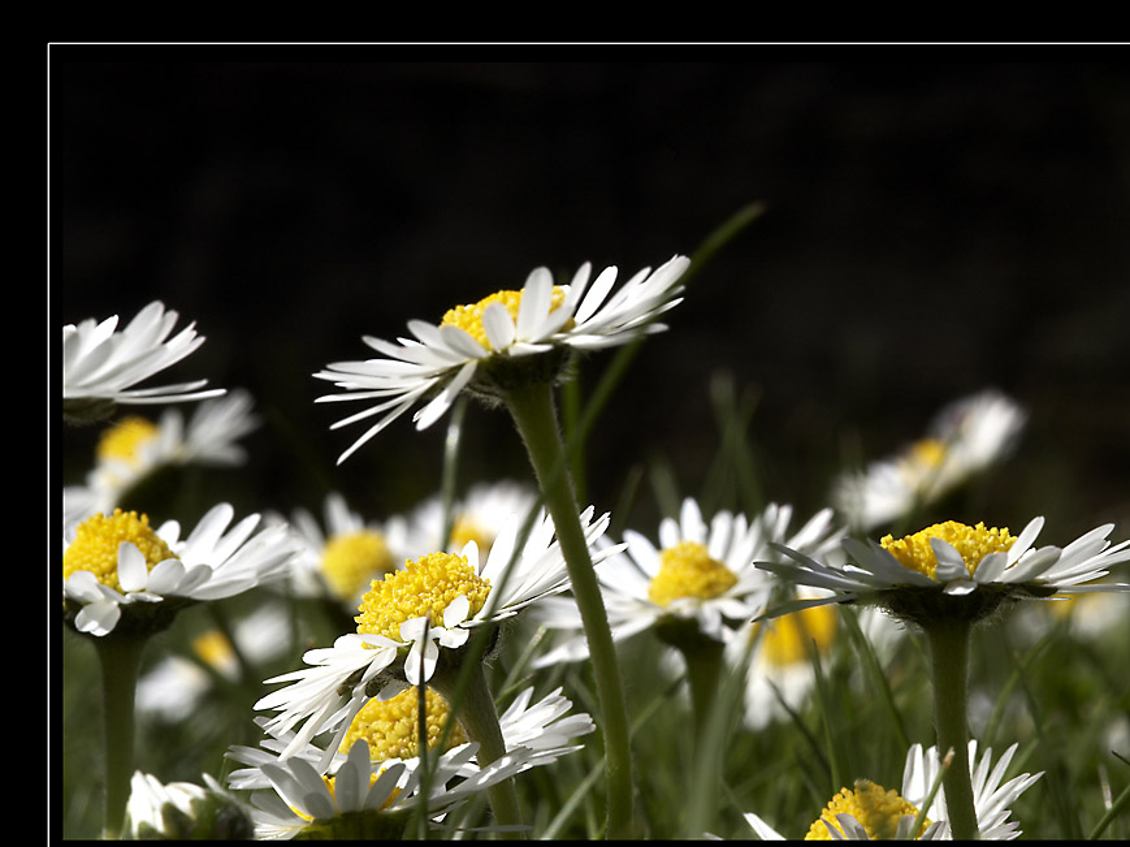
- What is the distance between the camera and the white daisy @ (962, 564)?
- Approximately 11.5 cm.
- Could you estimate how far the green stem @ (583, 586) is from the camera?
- Close to 11.7 cm.
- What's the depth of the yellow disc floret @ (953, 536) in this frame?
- Depth: 12.2 cm.
